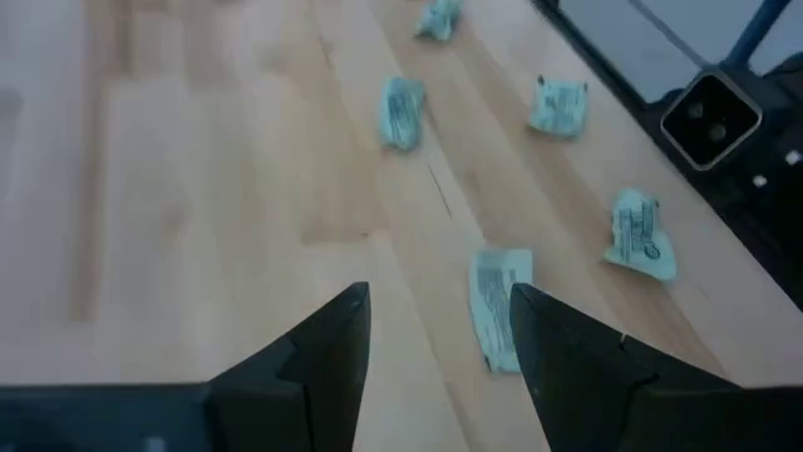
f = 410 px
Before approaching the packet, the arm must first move 3.1 cm right and 4.3 cm down.
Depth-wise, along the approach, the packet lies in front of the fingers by 5.8 cm.
